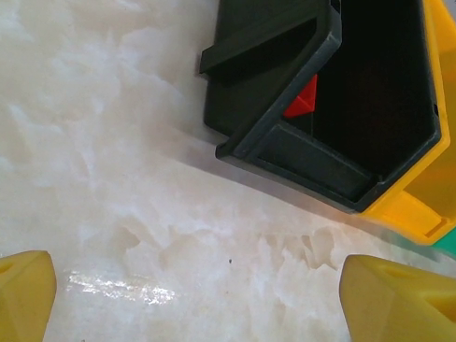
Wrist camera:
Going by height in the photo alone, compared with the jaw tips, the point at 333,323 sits lower.
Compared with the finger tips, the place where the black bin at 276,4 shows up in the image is higher.
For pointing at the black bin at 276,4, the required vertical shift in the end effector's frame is up.
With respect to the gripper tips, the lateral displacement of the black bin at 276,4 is 3.7 cm to the right.
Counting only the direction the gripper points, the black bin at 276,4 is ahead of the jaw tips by 11.5 cm.
